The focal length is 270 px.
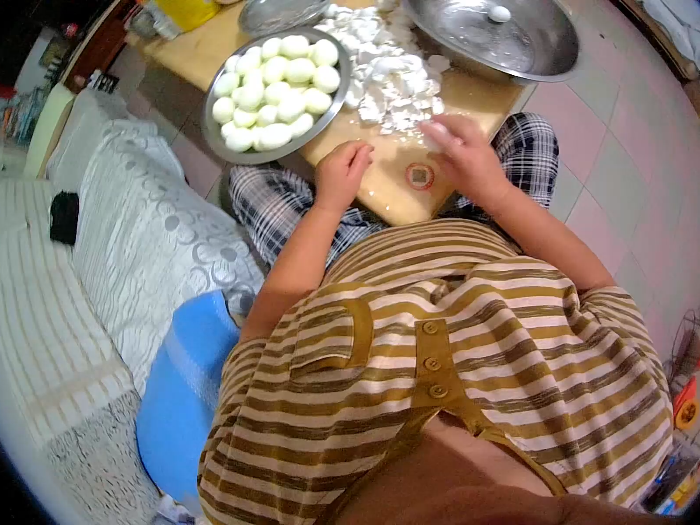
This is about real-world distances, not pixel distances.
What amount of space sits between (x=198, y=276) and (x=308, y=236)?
33.9cm

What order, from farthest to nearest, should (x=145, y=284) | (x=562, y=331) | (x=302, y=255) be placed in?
(x=145, y=284)
(x=302, y=255)
(x=562, y=331)

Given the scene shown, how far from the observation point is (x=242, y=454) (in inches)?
6.15

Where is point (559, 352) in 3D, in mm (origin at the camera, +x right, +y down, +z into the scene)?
(160, 73, 154)

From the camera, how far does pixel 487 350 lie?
177 millimetres

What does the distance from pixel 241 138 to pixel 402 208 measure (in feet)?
0.969

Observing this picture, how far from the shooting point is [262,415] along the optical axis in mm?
184

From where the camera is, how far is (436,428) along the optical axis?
0.141 m

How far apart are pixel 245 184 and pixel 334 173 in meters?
0.151

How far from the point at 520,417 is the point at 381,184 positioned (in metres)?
0.386

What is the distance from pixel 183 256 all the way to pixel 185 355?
0.248 m

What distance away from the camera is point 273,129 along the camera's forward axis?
1.258 feet

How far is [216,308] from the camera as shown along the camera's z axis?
0.524 meters

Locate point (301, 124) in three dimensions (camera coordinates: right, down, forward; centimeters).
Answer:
(-8.0, -21.7, 38.4)

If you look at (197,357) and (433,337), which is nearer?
(433,337)

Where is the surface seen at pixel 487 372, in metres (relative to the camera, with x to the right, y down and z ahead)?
(0.097, 0.080, 0.164)

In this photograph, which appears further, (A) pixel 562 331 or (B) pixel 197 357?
(B) pixel 197 357

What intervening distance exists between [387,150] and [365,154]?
0.061 metres

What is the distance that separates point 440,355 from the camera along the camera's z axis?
191mm

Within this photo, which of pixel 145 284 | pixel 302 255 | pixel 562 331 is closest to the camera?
pixel 562 331

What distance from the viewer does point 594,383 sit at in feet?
0.392

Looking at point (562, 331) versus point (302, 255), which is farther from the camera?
point (302, 255)

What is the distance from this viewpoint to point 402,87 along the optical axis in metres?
0.368
